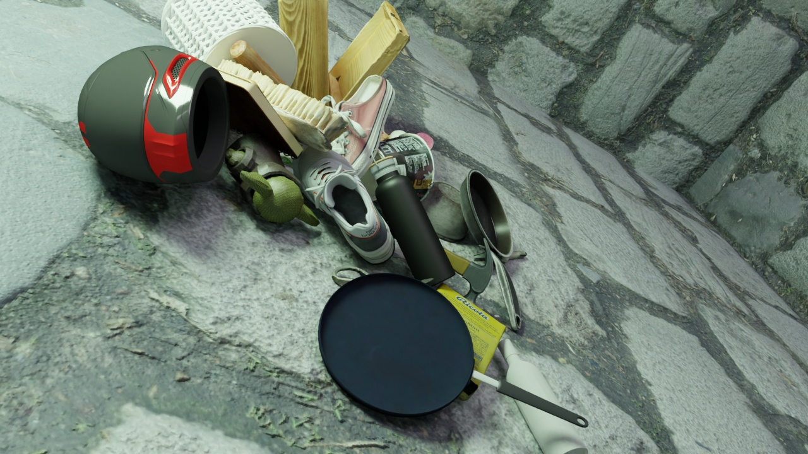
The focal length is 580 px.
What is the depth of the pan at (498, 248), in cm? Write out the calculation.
Edge pixels: (461, 185), (521, 326)
Actual size across the line of sight ≈ 28.9 cm
Size in pixels = √((521 − 461)² + (326 − 185)²) = 153 px
Depth = focal length × actual size / size in pixels = 580 × 28.9 / 153 = 109.6 cm
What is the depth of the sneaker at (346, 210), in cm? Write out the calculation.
Edge pixels: (302, 151), (393, 254)
Actual size across the line of sight ≈ 20.8 cm
Size in pixels = √((393 − 302)² + (254 − 151)²) = 137 px
Depth = focal length × actual size / size in pixels = 580 × 20.8 / 137 = 88.1 cm
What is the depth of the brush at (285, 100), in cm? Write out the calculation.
Edge pixels: (221, 61), (336, 138)
Actual size across the line of sight ≈ 22.0 cm
Size in pixels = √((336 − 221)² + (138 − 61)²) = 138 px
Depth = focal length × actual size / size in pixels = 580 × 22.0 / 138 = 92.5 cm
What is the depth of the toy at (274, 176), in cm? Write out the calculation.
Edge pixels: (249, 134), (309, 225)
Actual size across the line of sight ≈ 16.1 cm
Size in pixels = √((309 − 249)² + (225 − 134)²) = 109 px
Depth = focal length × actual size / size in pixels = 580 × 16.1 / 109 = 85.7 cm
